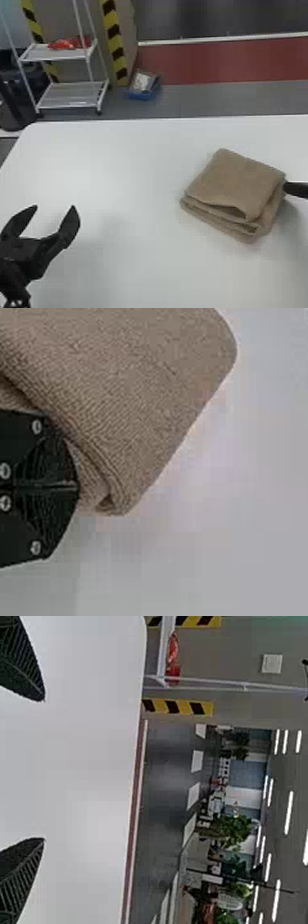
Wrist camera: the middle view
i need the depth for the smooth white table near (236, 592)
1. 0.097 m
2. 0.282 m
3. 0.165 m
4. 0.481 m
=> 2
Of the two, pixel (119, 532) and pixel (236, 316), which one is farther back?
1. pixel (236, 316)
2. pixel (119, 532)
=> 1
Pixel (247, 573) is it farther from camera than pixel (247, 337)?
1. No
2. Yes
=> 1
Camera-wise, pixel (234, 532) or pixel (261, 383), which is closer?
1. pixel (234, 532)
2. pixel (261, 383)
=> 1
